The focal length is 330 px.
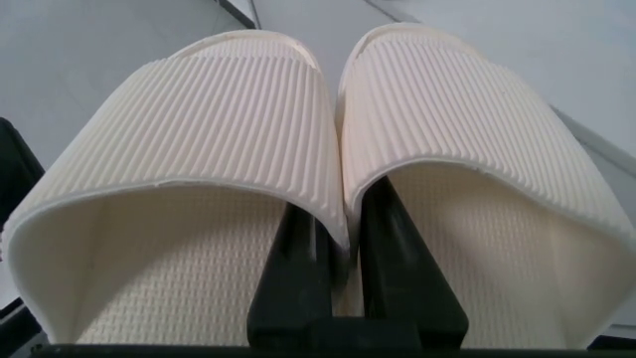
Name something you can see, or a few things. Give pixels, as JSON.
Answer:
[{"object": "white slippers", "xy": [248, 129]}]

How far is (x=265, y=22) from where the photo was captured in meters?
0.67

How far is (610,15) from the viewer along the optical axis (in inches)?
10.92
